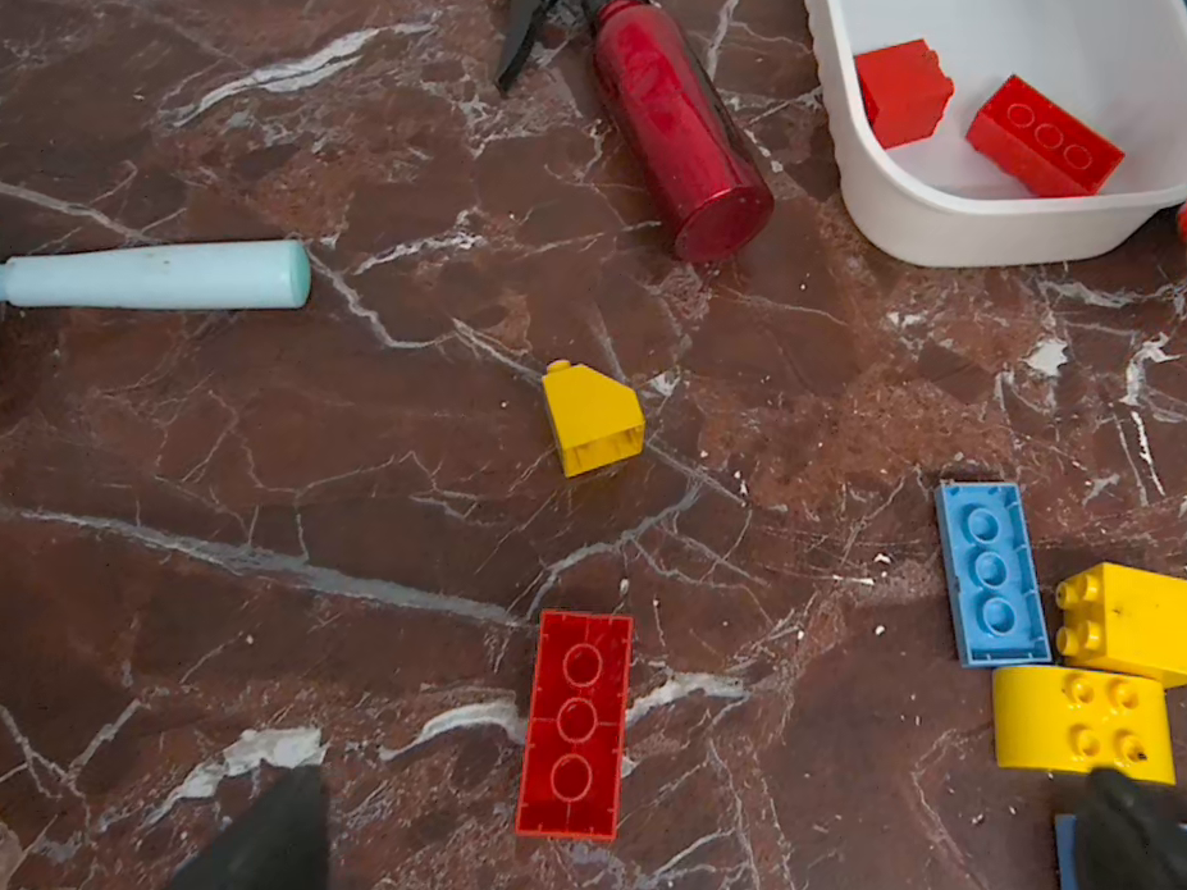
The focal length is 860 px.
Q1. A sideways reach starts at the light-blue trowel and ends at the red lego located at (x=574, y=726). Which image direction is that, right or left?
A1. right

Q2. If the light-blue trowel slid into the red lego located at (x=574, y=726), which way would the red lego located at (x=574, y=726) get knocked from the camera's view, right or left?
A2. right

Q3. Trimming the image from the top edge downward, which of the light-blue trowel or the red lego located at (x=574, y=726) stays visible longer?
A3. the red lego

